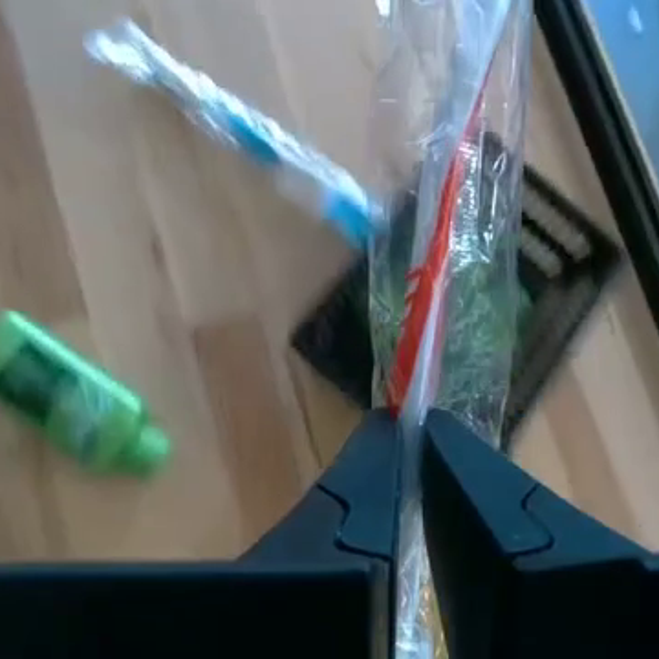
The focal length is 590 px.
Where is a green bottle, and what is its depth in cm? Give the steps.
Pixel: (22, 368)
Edges: (46, 433), (92, 367)
Apparent span = sqrt((92 - 46)^2 + (433 - 367)^2) = 80 px
True span: about 3.4 cm
Depth = focal length * true span / apparent span = 590 * 3.4 / 80 = 25.1 cm
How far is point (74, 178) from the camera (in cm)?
30.3
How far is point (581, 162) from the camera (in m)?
0.381
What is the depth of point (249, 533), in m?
0.291
